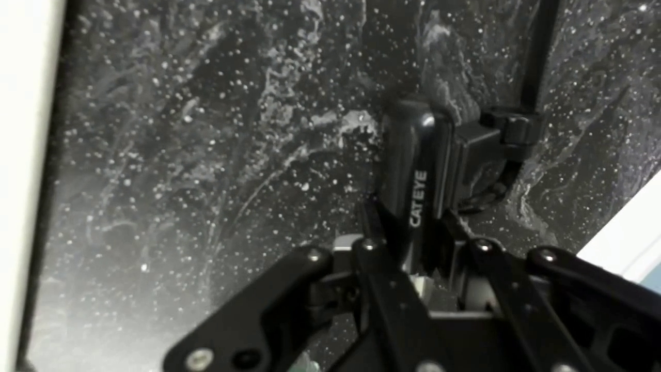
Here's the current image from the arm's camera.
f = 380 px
Which of the two, point (412, 293) or point (555, 159), is further from the camera?
Answer:
Point (555, 159)
is the camera less than 10 centimeters away from point (284, 187)
Reply YES or NO.
Answer:
NO
Is the separation between point (400, 111) and the camera under 30 centimeters? Reply YES or NO.
Answer:
YES
depth of point (199, 97)
Report lengths in cm.
Answer:
Approximately 14.2 centimeters
Which is the far one, point (435, 302) or point (484, 272)?
Answer:
Point (435, 302)
How far is point (400, 111) located from point (284, 187) (cm)?
Answer:
Approximately 5.9 centimeters
